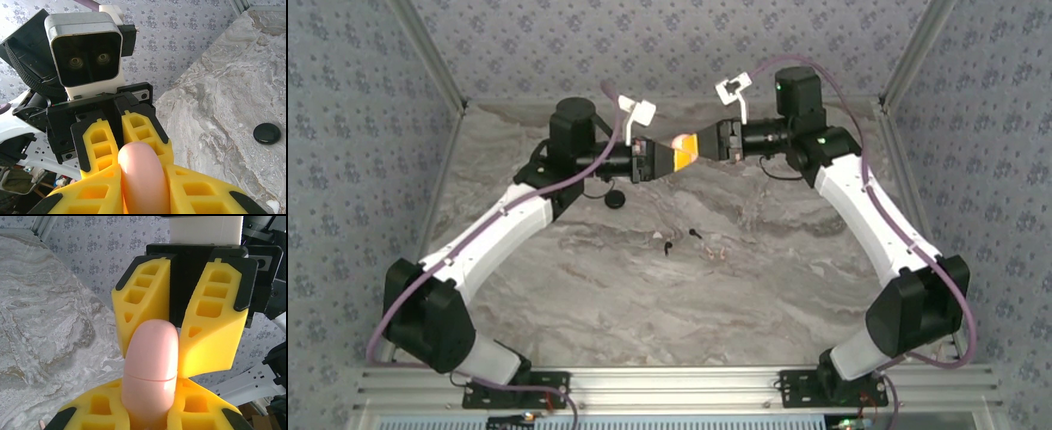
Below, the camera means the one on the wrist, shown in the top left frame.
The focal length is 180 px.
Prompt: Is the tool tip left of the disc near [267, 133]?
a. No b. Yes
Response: b

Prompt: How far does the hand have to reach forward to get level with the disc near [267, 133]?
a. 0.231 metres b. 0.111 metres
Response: a

